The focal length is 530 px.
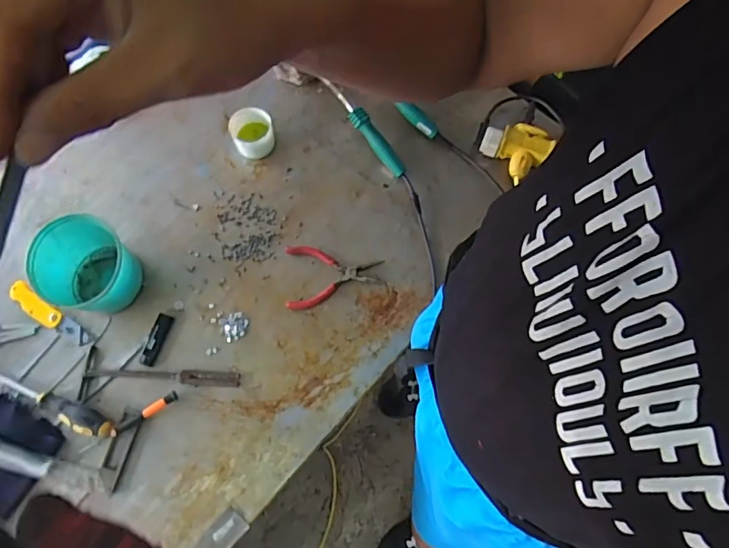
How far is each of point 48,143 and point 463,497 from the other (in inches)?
22.92

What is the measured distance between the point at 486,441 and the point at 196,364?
0.48 meters

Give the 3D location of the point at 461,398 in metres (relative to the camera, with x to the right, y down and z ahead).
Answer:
(0.085, 0.109, 0.466)

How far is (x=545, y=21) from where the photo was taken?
0.32m

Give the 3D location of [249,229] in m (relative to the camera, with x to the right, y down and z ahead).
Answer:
(-0.183, -0.072, 0.838)

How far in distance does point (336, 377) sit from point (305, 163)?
360mm

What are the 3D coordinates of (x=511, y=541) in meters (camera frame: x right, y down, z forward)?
(0.164, 0.297, 0.596)

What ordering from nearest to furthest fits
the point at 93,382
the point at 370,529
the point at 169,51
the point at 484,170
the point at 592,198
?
the point at 169,51 → the point at 592,198 → the point at 93,382 → the point at 484,170 → the point at 370,529

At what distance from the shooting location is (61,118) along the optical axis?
0.19 meters

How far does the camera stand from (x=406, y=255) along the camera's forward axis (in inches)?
32.66

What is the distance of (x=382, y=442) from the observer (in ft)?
4.79

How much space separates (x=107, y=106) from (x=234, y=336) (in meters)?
0.62

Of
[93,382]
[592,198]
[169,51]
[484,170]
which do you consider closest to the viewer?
[169,51]

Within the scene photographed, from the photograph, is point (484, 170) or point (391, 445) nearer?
point (484, 170)

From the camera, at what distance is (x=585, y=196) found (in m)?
0.29

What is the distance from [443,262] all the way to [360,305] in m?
0.15

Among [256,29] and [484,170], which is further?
[484,170]

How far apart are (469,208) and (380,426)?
0.81 meters

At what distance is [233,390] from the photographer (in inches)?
29.85

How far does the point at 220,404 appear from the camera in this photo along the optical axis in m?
0.75

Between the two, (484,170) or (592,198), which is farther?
(484,170)

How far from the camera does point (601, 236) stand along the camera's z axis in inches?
11.09

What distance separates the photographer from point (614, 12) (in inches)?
10.89
